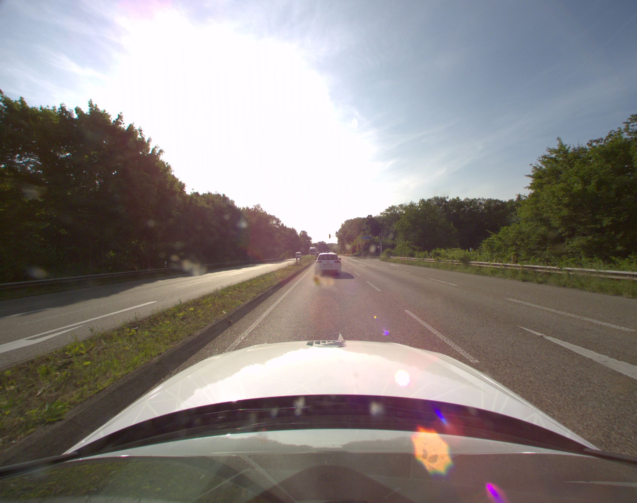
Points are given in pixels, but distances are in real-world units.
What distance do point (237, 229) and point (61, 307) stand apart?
1463 inches

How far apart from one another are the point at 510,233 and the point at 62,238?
36.0 meters

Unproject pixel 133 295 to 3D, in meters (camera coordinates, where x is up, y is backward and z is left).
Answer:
(-1.86, -9.87, 7.83)

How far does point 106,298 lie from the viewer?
9573mm

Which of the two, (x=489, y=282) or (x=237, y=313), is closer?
(x=237, y=313)

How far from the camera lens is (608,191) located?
35.2 feet

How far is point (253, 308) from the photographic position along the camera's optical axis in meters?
6.46

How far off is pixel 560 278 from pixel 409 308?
8.63 metres

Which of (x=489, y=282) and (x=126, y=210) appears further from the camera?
(x=126, y=210)

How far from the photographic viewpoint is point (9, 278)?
1317 centimetres

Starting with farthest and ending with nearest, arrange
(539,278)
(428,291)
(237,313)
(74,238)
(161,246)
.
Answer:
(161,246) → (74,238) → (539,278) → (428,291) → (237,313)

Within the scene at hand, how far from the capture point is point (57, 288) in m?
13.9

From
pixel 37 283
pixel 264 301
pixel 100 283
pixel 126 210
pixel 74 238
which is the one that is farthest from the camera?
pixel 74 238

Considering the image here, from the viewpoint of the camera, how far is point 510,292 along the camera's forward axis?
8638 mm

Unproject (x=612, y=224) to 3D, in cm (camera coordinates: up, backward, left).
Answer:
(107, -1005, -1219)

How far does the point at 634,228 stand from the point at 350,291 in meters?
12.0

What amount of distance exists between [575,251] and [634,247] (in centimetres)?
175

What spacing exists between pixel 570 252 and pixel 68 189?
33681mm

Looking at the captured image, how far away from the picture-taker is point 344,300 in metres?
7.53

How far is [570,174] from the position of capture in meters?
11.6

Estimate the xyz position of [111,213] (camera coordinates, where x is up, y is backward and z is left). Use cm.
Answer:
(298, -1975, 1750)

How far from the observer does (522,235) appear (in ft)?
45.8

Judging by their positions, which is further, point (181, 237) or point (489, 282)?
point (181, 237)
